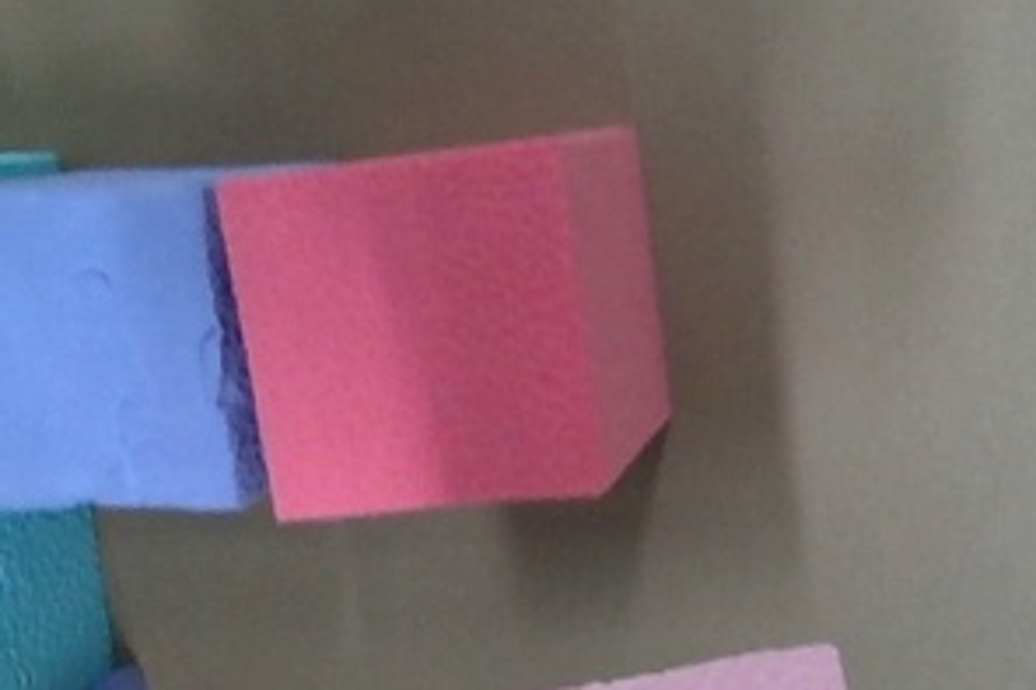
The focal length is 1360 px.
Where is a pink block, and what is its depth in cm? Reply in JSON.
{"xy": [442, 306], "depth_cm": 22.1}
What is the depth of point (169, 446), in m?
0.237
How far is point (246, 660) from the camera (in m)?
0.310
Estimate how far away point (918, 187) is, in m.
0.261
